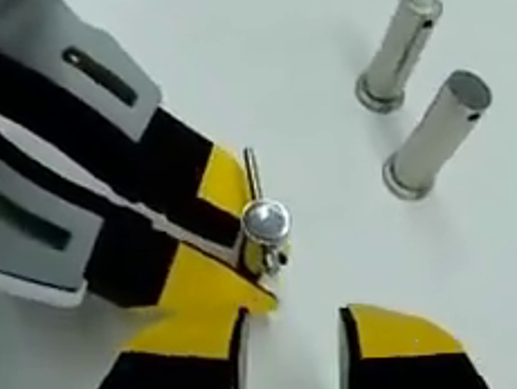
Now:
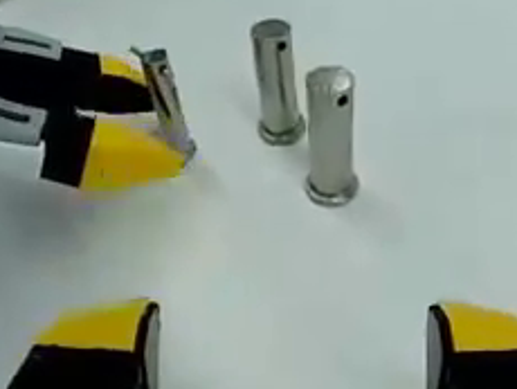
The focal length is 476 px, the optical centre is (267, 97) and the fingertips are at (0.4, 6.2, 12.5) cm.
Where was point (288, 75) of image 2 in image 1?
[416, 49]
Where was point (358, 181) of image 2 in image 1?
[434, 182]
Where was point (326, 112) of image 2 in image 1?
[449, 116]
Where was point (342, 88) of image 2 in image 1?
[480, 106]
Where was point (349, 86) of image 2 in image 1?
[485, 103]
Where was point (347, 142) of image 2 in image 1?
[451, 150]
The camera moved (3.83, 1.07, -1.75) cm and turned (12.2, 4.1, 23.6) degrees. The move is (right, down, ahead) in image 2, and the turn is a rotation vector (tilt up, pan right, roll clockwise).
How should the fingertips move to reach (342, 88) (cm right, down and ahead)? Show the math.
Same point in image 1: (480, 106)
Lens distortion: too large to triangulate
Depth by eye ≈ 18.4 cm
Right of the camera = (x − centre x) × depth / focal length = (342 − 267) × 18.4 / 476 = 2.9 cm
Down from the camera = (y − centre y) × depth / focal length = (88 − 97) × 18.4 / 476 = -0.3 cm
From the fingertips = (right, down, depth) − fingertips = (2.9, -0.3, 18.4) − (0.4, 6.2, 12.5) = (2.5, -6.5, 5.9) cm
Would closing now pinch that exact spot? no
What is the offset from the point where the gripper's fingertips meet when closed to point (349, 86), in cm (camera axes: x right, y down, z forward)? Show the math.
Same point in image 1: (485, 103)
Lens distortion: too large to triangulate
Depth by eye ≈ 18.5 cm
Right of the camera = (x − centre x) × depth / focal length = (349 − 267) × 18.5 / 476 = 3.2 cm
Down from the camera = (y − centre y) × depth / focal length = (86 − 97) × 18.5 / 476 = -0.4 cm
From the fingertips = (right, down, depth) − fingertips = (3.2, -0.4, 18.5) − (0.4, 6.2, 12.5) = (2.8, -6.6, 6.0) cm
Would closing now pinch that exact spot? no
